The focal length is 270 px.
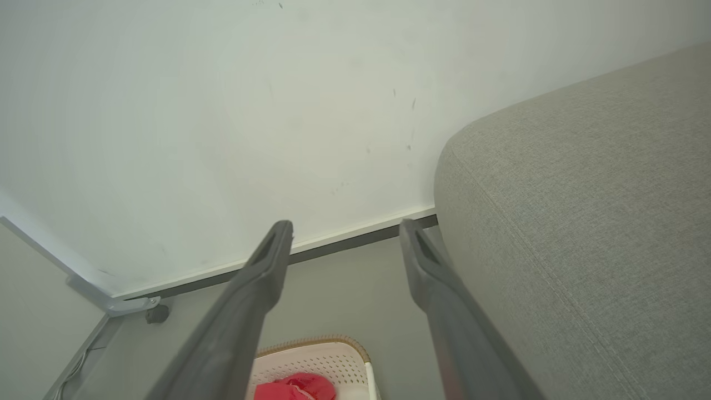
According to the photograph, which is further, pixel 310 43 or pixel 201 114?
pixel 201 114

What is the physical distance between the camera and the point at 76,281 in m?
0.762

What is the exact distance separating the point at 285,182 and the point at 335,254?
26.7cm

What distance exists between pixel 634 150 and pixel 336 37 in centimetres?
46.9

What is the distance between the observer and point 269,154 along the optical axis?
0.619 m

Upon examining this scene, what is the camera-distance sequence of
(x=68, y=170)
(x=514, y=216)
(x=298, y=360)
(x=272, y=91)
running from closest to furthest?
1. (x=514, y=216)
2. (x=298, y=360)
3. (x=272, y=91)
4. (x=68, y=170)

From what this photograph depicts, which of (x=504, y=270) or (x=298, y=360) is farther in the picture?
(x=298, y=360)

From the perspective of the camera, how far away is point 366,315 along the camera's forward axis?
0.624 metres

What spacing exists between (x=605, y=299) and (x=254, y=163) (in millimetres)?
643

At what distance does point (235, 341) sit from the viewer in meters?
0.064

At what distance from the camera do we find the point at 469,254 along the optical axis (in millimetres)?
369

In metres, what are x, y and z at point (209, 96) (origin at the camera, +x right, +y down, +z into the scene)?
(-0.299, -0.253, 0.540)

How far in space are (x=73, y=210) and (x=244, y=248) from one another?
1.555 feet

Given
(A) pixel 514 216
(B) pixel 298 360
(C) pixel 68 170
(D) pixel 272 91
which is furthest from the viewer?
(C) pixel 68 170

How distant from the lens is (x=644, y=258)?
0.608 feet

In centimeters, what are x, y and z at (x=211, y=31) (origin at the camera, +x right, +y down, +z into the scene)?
(-26.1, -34.2, 47.2)

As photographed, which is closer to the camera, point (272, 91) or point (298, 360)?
point (298, 360)

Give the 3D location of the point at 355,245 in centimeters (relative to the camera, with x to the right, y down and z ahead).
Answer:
(0.0, 7.4, 79.2)

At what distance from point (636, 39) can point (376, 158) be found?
1.823ft

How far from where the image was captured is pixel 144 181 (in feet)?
2.154

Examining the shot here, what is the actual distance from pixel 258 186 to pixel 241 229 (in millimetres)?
160

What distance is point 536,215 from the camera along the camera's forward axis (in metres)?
0.263

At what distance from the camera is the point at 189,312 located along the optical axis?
2.734ft
